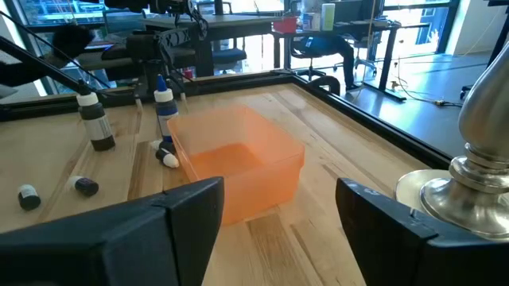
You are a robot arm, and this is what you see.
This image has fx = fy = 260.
Q: How far away along the pointing direction is the orange box at (232, 145) from the gripper fingertips?
a. 55 cm b. 16 cm c. 30 cm
A: c
Q: Checking: how far is the bottle at (91, 110) from my camera right now?
a. 23 cm b. 40 cm
A: b
Q: Is the bottle at (91, 110) rightward of where the gripper currently is?
a. No b. Yes
A: a
Q: Operator question: is the orange box at (232, 145) to the gripper's left in this view?
a. No b. Yes
A: b
